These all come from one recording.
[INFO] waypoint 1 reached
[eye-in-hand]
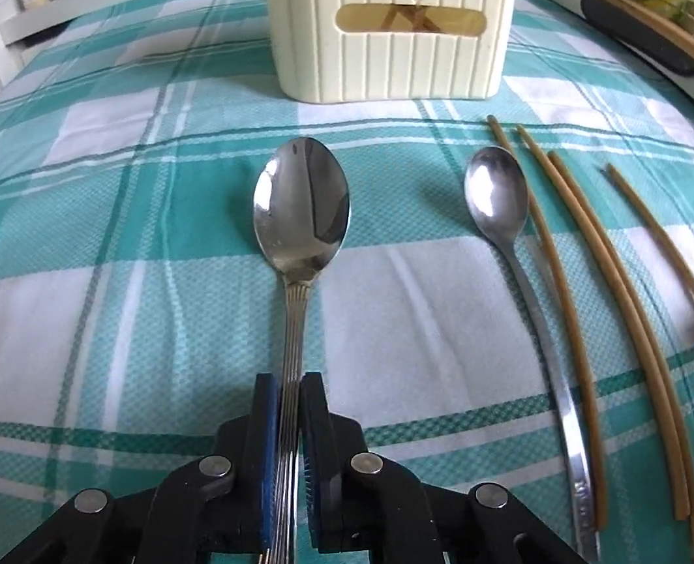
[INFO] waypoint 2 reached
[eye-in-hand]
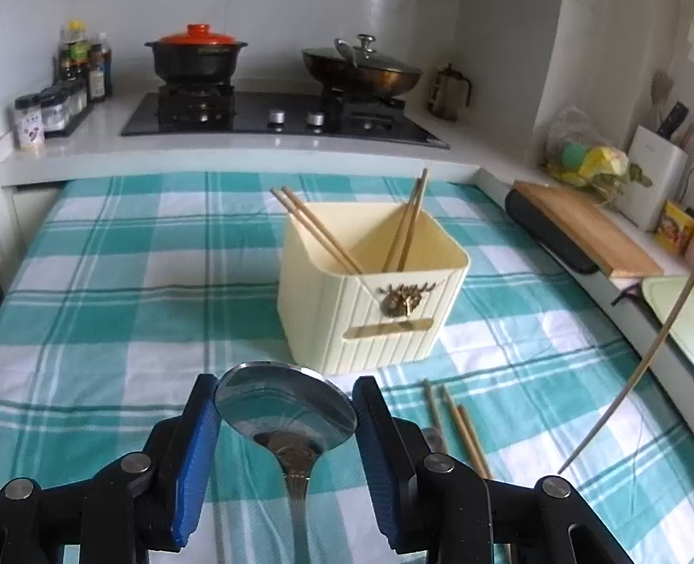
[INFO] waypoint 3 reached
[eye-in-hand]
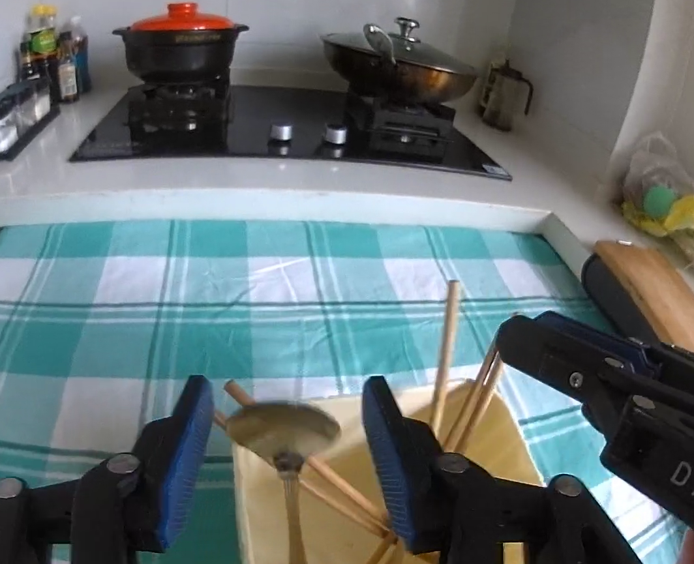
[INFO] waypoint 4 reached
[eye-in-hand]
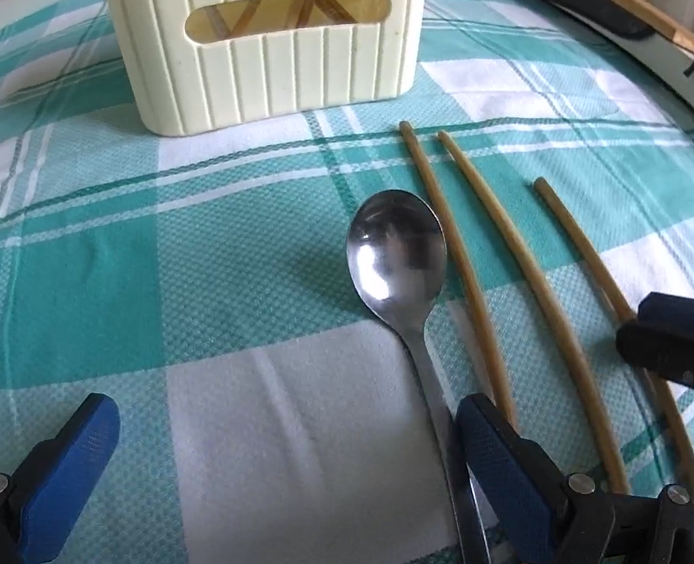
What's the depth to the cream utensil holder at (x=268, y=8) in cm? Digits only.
14.6
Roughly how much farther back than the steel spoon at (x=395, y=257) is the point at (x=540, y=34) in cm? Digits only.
20.3
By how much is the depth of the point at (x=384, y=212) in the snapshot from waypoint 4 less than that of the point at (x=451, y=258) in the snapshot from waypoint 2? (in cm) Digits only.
27.6
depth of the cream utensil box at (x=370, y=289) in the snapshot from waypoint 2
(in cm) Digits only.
33.9
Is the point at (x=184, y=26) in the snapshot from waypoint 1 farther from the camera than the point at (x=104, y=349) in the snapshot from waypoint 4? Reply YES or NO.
YES
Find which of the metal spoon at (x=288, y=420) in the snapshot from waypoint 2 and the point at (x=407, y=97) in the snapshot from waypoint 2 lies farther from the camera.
point at (x=407, y=97) in the snapshot from waypoint 2
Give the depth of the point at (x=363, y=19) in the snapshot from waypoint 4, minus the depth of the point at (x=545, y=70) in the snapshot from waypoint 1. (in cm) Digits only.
-14.7
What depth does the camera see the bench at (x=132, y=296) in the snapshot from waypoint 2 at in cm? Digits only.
42.5
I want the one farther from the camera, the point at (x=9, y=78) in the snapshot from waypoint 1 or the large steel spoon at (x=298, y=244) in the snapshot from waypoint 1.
point at (x=9, y=78) in the snapshot from waypoint 1
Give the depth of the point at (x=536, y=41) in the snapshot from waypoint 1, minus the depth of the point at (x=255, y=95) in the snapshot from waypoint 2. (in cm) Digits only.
-69.3
